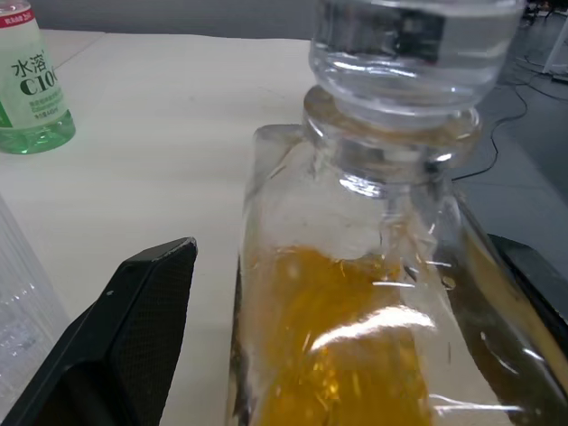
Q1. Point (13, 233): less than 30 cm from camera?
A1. Yep

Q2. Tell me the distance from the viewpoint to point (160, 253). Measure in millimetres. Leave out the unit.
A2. 76

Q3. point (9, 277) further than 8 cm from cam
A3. Yep

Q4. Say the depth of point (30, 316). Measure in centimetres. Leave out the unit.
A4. 13.1

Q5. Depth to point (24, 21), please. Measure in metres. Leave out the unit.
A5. 0.263

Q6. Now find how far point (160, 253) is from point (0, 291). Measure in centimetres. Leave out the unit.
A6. 8.3

